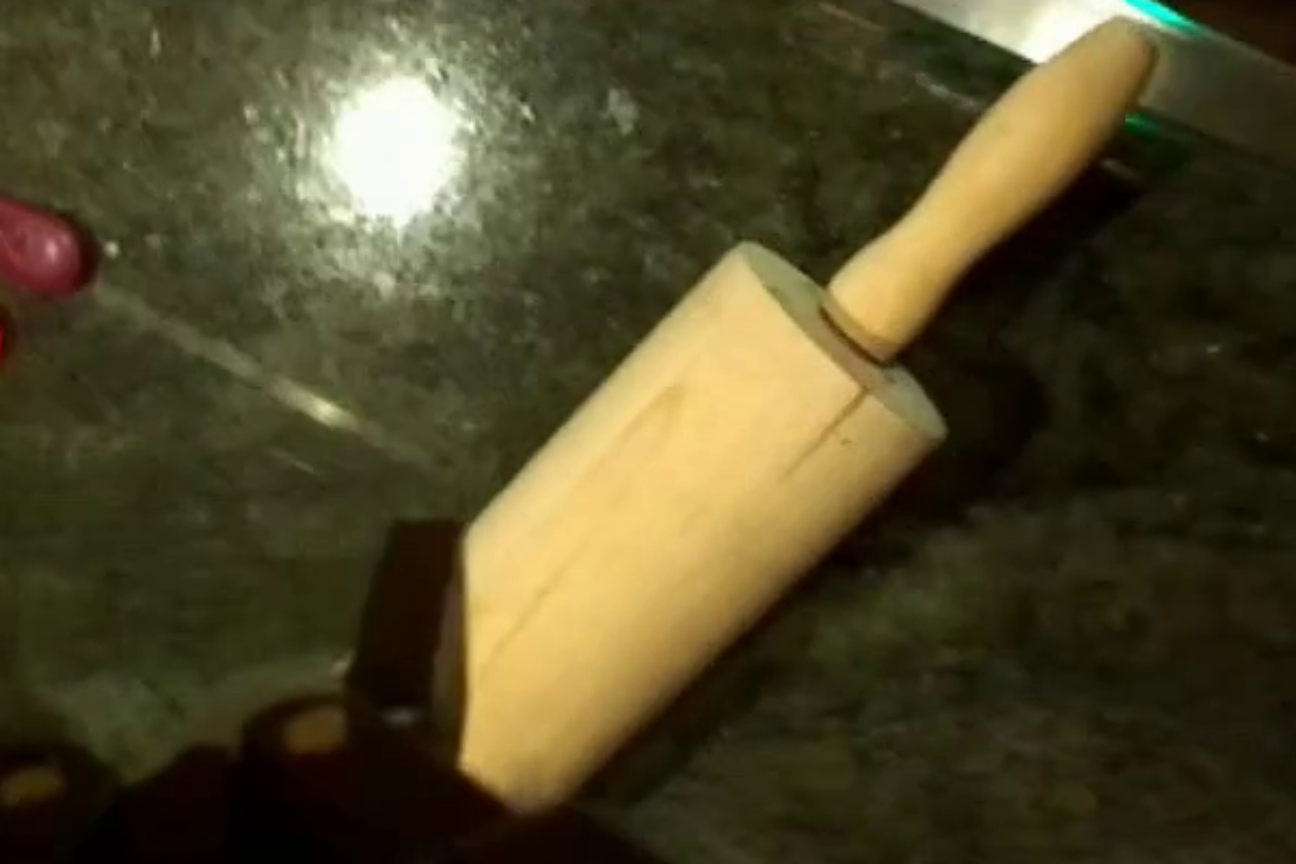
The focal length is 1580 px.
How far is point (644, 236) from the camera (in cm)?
39.7
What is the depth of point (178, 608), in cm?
45.2
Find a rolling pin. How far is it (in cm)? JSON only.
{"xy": [759, 422], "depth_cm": 33.0}
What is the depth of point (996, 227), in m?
0.335
